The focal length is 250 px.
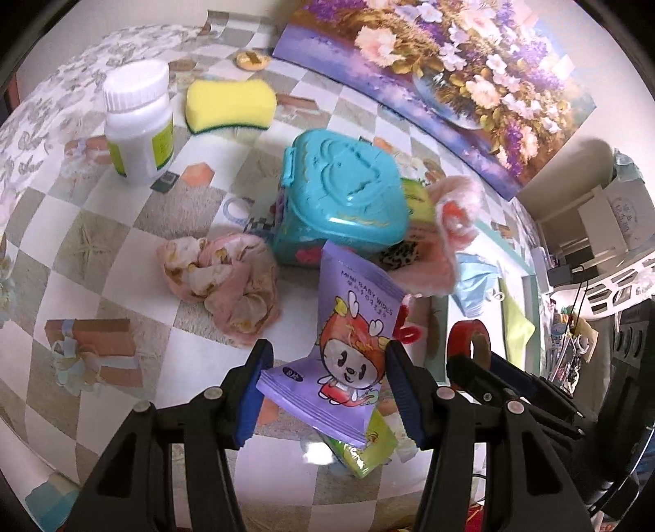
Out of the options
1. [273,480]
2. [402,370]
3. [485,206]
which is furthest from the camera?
[485,206]

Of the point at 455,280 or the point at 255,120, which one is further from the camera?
the point at 255,120

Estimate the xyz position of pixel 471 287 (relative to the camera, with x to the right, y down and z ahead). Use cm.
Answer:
(17.3, 0.8, 26.5)

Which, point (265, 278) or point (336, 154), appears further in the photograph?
point (265, 278)

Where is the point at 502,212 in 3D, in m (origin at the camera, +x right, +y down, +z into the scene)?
(0.380, -0.149, 0.429)

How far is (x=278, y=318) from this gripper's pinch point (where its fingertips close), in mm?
70

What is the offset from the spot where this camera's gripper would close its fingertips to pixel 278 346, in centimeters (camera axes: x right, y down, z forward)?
(-3.6, 1.4, 5.3)

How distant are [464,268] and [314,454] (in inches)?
10.00

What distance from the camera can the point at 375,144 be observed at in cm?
30.4

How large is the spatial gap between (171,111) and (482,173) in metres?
0.553

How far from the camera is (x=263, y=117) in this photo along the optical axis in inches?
8.68

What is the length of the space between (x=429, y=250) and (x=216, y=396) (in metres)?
0.192

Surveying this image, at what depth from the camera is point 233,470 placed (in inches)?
5.48

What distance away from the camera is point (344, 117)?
0.297m

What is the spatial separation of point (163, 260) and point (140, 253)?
0.035 metres

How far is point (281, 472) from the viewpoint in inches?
6.02

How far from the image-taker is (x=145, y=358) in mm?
139

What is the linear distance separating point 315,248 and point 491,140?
0.472 meters

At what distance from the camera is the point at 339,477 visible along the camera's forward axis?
168mm

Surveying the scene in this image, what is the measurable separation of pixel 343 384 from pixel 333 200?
0.094 meters

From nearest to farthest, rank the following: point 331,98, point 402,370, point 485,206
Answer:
point 402,370
point 331,98
point 485,206

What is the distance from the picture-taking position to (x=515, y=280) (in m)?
0.374

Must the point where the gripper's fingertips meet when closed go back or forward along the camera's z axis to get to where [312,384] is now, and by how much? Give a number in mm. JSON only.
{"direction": "back", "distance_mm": 34}

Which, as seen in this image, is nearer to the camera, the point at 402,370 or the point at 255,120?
the point at 402,370

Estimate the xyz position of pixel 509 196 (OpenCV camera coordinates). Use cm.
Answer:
(43.5, -20.2, 45.7)

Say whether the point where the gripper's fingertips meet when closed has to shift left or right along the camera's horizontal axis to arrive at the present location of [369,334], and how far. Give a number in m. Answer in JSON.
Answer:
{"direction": "right", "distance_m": 0.021}

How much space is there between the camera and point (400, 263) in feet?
0.707
